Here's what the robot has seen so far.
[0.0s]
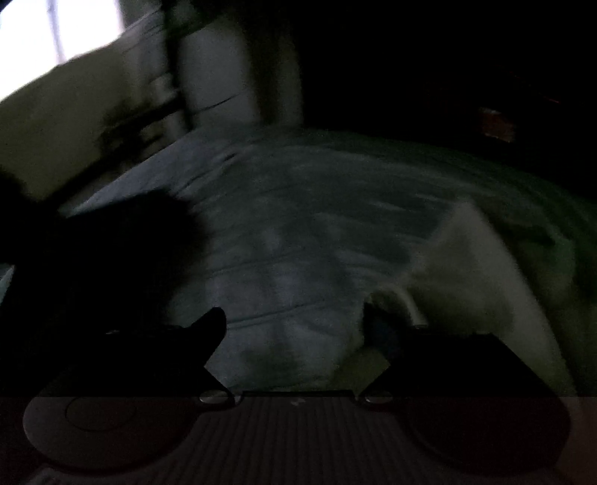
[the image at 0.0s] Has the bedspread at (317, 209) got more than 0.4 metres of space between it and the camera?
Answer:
No.
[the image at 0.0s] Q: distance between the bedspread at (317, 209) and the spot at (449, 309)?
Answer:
Around 0.168 metres.
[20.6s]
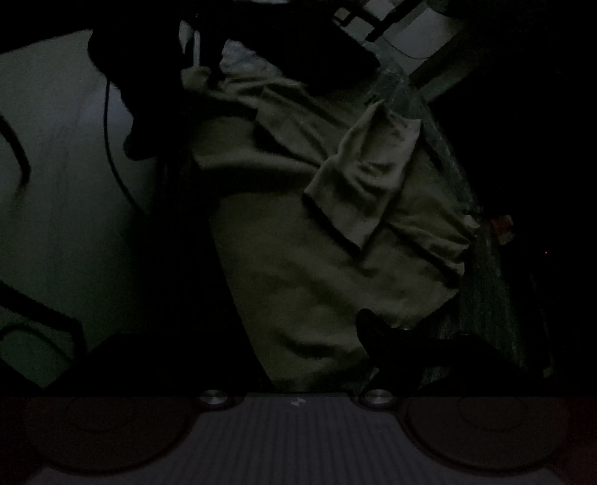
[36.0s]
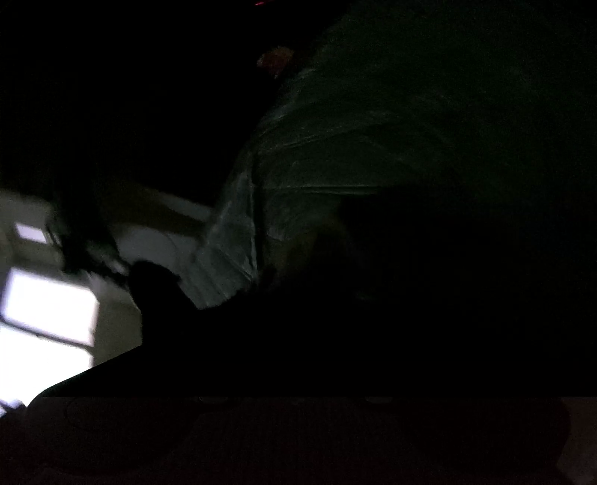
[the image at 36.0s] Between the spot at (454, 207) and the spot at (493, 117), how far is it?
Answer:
Around 0.063 metres.
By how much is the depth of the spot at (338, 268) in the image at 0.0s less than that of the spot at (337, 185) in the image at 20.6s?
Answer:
0.058 metres.
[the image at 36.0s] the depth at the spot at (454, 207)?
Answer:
Around 0.147 metres.
